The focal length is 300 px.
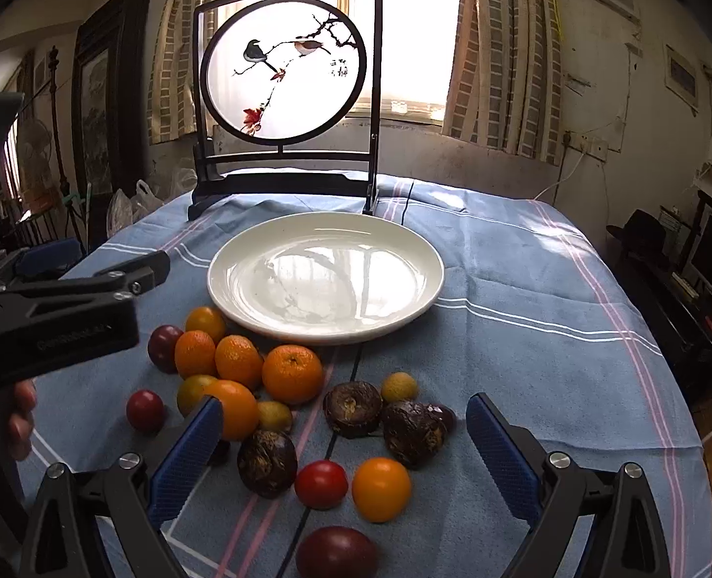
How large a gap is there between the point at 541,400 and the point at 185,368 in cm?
29.0

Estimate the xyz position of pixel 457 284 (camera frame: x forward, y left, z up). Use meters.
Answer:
(0.351, -0.122, 0.007)

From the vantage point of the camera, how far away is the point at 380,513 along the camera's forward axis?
12.9 centimetres

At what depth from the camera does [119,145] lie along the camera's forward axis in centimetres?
105.5

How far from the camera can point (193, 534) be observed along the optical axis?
115 mm

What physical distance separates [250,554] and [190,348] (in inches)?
5.99

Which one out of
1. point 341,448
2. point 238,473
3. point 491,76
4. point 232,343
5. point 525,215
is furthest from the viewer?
point 491,76

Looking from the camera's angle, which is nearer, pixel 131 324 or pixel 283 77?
pixel 131 324

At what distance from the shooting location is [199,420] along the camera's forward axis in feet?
0.28

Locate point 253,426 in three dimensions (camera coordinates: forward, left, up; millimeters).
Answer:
(160, 61, -82)

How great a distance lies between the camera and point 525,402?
0.693ft

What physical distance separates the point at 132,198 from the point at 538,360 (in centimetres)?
150.5

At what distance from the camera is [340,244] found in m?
0.41

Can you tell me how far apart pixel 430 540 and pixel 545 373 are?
185 mm

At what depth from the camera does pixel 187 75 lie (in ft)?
2.92

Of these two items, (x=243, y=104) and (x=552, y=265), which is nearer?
(x=552, y=265)

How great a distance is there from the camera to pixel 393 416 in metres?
0.17

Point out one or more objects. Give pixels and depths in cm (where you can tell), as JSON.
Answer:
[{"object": "dark-framed bird screen", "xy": [288, 65], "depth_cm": 41.0}, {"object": "bright window", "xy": [413, 40]}, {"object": "red tomato", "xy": [321, 484], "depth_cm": 14.1}, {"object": "dark purple plum", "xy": [337, 558], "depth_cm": 9.8}, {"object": "white plate", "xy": [266, 252], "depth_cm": 38.0}, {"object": "orange-yellow fruit", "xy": [381, 489], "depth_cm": 13.4}]
